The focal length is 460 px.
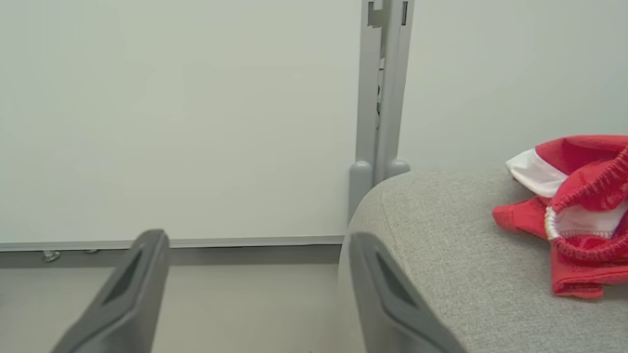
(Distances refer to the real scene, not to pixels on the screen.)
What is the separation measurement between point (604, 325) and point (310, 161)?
0.58m

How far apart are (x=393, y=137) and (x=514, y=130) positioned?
0.20m

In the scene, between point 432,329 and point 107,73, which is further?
point 107,73

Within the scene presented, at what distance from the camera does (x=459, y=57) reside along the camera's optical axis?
78.7 centimetres

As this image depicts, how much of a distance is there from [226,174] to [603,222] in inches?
24.31

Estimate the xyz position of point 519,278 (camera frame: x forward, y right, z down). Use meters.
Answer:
(0.357, 0.149, 0.076)

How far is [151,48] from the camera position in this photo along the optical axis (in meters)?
0.74

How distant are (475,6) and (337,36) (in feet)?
0.69

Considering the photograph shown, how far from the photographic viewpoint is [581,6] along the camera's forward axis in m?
0.77

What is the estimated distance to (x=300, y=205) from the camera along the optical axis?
0.88m

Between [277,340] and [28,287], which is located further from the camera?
[28,287]

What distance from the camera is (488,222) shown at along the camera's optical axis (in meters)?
0.43

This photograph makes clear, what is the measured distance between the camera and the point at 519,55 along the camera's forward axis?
79.2cm

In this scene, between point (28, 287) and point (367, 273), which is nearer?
point (367, 273)

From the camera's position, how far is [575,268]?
330mm

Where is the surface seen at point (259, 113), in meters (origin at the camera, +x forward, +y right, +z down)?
(0.800, -0.096, -0.109)

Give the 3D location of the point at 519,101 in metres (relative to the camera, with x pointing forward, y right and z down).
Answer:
(0.823, 0.336, -0.122)

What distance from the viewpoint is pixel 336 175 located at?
859 mm

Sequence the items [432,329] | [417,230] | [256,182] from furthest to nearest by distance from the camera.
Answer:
[256,182], [417,230], [432,329]

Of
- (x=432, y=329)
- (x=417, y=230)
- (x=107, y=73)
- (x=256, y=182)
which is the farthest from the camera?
(x=256, y=182)

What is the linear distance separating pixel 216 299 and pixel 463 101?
1.838 feet

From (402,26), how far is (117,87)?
19.00 inches

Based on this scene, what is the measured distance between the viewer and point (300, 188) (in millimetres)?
863
